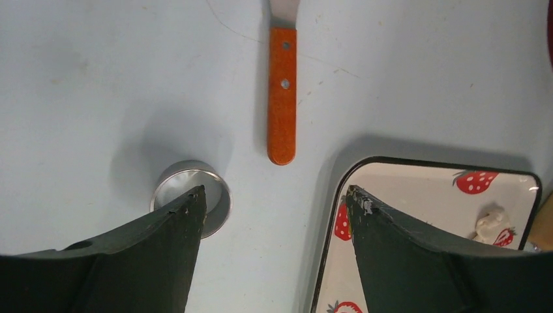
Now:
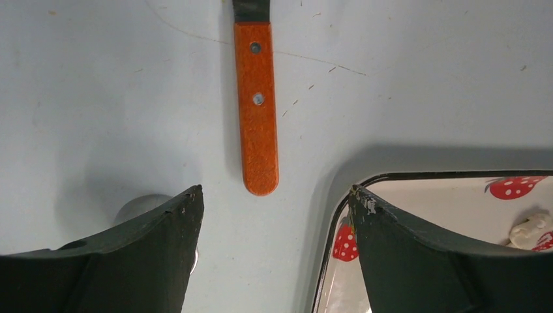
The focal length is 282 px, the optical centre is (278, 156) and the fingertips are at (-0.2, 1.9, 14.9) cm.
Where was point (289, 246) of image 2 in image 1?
[298, 221]
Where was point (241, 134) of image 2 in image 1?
[269, 111]
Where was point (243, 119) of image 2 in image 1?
[272, 99]
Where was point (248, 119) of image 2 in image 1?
[277, 98]
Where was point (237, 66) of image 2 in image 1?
[270, 59]
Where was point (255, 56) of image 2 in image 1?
[285, 51]
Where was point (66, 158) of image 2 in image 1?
[130, 120]
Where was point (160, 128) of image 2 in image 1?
[205, 103]
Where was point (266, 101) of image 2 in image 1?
[291, 86]
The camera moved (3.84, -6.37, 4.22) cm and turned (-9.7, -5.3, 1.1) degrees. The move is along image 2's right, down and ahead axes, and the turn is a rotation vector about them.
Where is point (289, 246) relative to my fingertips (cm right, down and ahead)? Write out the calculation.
In image 1: (298, 221)
Lens distortion: small
With the camera's turn undone = (298, 221) rotated by (9.7, 5.3, -1.1) degrees = (325, 172)
Shift in y = 172 − 246 = -74 px
Pixels from centre = 172 − 156 = 16 px
Depth = (focal length × move down − pixels from centre × move ahead) ÷ shift = (282 × (-6.37) − 16 × 4.22) ÷ (-74) = (-1796.34 − 67.52) ÷ (-74) = -1863.86 ÷ (-74) = 25.2 cm
Right of the camera = (x − centre x) × depth ÷ focal length = (289 − 278) × 25.2 ÷ 282 = 1.0 cm
Down from the camera = (y − centre y) × depth ÷ focal length = (246 − 156) × 25.2 ÷ 282 = 8.0 cm
Offset = (right, down, depth) − fingertips = (1.0, 8.0, 25.2) − (-0.2, 1.9, 14.9) = (1.2, 6.1, 10.3) cm
Would closing now pinch that exact spot? no
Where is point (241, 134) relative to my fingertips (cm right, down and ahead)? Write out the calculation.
In image 1: (269, 111)
Lens distortion: small
With the camera's turn undone = (269, 111) rotated by (9.7, 5.3, -1.1) degrees = (294, 60)
Shift in y = 60 − 134 = -74 px
Pixels from centre = 60 − 156 = -96 px
Depth = (focal length × move down − pixels from centre × move ahead) ÷ shift = (282 × (-6.37) − (-96) × 4.22) ÷ (-74) = (-1796.34 − (-405.12)) ÷ (-74) = -1391.22 ÷ (-74) = 18.8 cm
Right of the camera = (x − centre x) × depth ÷ focal length = (241 − 278) × 18.8 ÷ 282 = -2.5 cm
Down from the camera = (y − centre y) × depth ÷ focal length = (134 − 156) × 18.8 ÷ 282 = -1.5 cm
Offset = (right, down, depth) − fingertips = (-2.5, -1.5, 18.8) − (-0.2, 1.9, 14.9) = (-2.3, -3.4, 3.9) cm
Would closing now pinch that exact spot? no
